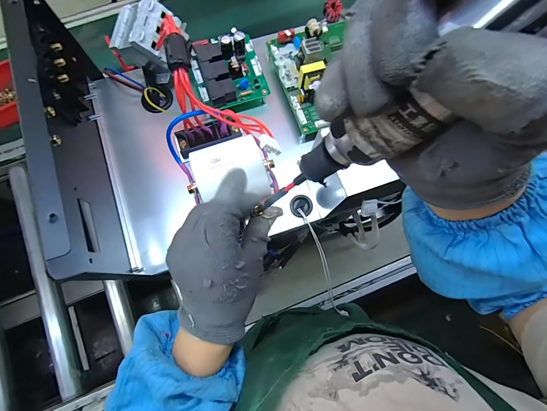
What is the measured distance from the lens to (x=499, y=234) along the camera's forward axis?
19.4 centimetres

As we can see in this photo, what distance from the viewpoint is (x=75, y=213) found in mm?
258

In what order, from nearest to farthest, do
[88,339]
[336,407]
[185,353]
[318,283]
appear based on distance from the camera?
[336,407] → [185,353] → [318,283] → [88,339]

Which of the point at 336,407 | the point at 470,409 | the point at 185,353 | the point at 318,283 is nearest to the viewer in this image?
the point at 470,409

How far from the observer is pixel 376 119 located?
130mm

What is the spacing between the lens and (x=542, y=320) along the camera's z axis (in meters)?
0.210

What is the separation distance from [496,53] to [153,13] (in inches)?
14.24

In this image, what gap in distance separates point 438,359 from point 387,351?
0.134 feet

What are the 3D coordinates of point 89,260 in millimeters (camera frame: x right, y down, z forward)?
(-166, 50, 251)

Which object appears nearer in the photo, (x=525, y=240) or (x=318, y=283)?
(x=525, y=240)

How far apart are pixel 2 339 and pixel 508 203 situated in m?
0.969

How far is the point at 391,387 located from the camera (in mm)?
202

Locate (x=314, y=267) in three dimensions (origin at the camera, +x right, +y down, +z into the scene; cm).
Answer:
(9.6, 14.8, 67.0)

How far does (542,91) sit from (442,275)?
0.183 m

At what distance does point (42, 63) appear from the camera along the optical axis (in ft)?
0.893

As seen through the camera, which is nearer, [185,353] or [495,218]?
[495,218]

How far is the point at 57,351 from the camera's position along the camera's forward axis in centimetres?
61.4

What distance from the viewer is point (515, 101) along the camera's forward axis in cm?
9.0

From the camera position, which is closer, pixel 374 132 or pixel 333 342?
pixel 374 132

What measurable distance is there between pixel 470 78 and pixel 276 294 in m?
0.621

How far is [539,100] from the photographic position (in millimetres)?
88

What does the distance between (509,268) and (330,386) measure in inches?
6.02

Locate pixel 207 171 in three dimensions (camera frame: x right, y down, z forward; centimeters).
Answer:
(-6.7, -3.4, 28.8)
